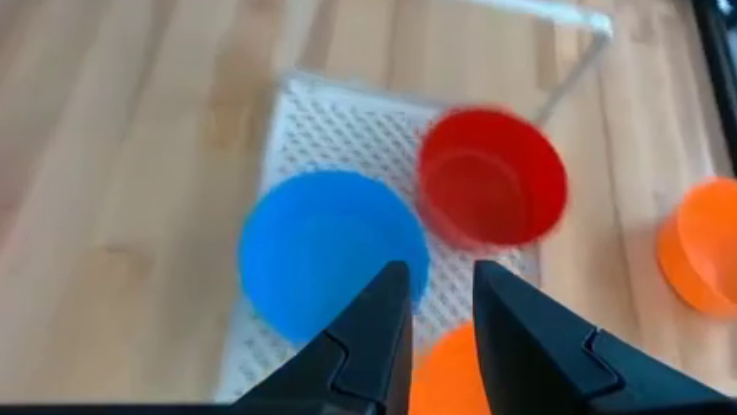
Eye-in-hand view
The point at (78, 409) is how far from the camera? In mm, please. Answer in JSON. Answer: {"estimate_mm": 37}
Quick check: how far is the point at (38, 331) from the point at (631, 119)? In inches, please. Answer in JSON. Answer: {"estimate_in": 20.2}
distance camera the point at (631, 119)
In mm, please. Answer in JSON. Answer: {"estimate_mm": 521}
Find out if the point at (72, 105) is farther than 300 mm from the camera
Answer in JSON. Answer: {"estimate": true}
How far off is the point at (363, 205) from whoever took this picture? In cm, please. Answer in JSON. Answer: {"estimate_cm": 38.3}
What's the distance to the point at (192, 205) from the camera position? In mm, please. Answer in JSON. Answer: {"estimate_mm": 395}
